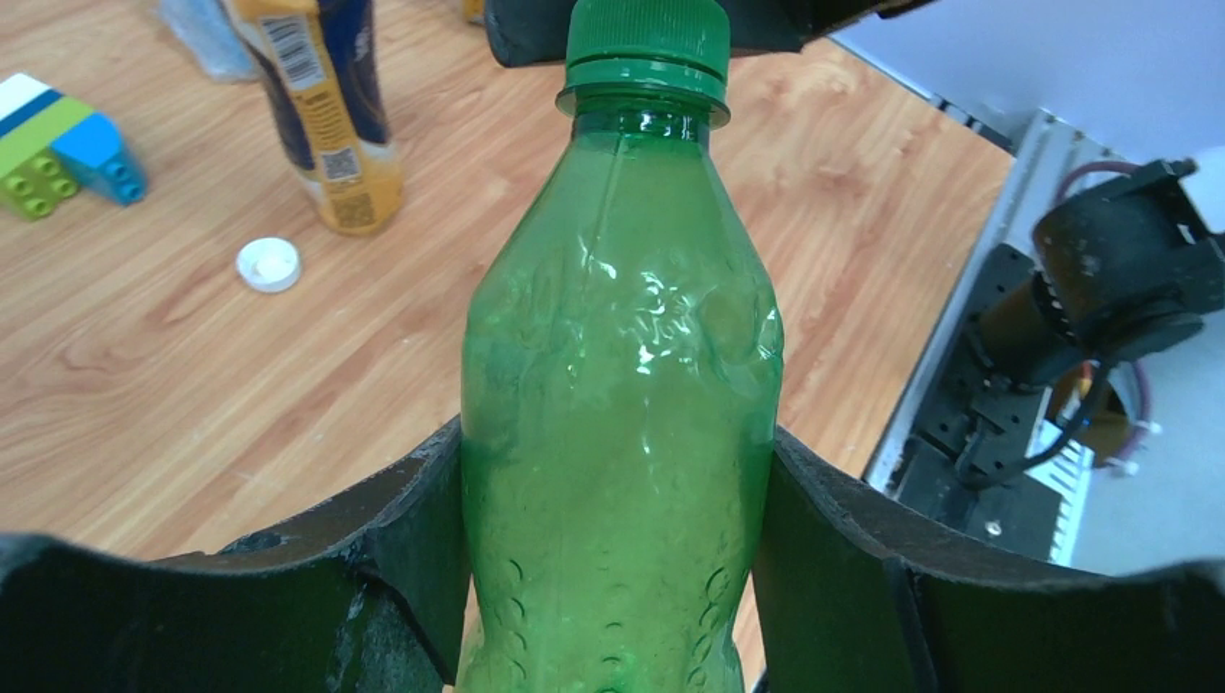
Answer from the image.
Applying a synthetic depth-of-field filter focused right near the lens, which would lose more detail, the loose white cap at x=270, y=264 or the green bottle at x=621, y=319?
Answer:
the loose white cap
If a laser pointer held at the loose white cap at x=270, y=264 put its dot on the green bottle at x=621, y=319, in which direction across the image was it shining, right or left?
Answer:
right
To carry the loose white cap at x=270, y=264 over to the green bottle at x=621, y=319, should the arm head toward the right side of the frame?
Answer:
yes
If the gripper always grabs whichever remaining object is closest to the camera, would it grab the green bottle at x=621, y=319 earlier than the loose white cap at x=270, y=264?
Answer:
yes
